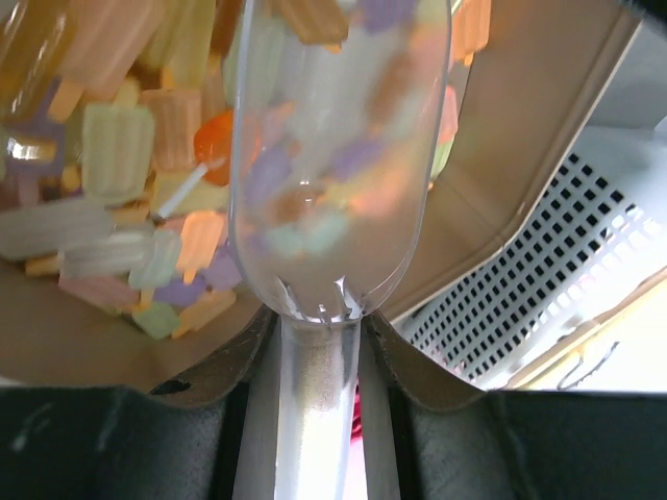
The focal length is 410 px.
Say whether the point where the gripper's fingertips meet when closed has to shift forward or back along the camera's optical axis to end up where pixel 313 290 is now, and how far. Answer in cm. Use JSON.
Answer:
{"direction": "back", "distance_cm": 1.8}

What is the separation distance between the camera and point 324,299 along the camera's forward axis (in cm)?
13.0

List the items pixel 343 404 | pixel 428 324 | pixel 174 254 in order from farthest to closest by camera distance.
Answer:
pixel 428 324, pixel 174 254, pixel 343 404

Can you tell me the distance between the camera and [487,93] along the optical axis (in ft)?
0.608

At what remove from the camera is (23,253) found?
0.126m

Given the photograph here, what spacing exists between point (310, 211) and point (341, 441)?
72 millimetres

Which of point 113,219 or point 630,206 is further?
point 630,206

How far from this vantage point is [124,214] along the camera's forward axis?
13.5cm

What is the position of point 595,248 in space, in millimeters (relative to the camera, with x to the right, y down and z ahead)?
(177, -3, 272)

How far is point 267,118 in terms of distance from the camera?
0.123m

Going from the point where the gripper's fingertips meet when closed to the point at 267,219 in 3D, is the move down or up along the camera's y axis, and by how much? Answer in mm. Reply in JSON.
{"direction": "up", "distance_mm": 31}

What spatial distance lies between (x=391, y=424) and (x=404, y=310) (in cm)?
12.8

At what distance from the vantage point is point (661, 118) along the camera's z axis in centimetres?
40.2

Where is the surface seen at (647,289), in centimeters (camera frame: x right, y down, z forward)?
(25.6, 2.9, 32.8)

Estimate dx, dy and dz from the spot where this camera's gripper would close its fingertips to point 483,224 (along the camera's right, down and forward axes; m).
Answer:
(0.082, -0.035, 0.063)

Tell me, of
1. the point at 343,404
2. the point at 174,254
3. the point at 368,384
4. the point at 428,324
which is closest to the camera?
the point at 368,384

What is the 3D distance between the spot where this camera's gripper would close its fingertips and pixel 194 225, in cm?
5.9

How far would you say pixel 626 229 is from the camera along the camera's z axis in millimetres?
256

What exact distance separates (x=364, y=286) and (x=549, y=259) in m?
0.226

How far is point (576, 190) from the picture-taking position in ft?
0.935

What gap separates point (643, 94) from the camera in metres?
0.328

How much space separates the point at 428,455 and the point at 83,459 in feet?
0.130

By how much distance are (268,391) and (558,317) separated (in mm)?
265

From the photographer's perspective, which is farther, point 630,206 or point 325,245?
point 630,206

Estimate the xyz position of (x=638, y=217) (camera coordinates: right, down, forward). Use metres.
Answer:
(0.189, -0.023, 0.251)

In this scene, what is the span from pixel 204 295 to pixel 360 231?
9.5cm
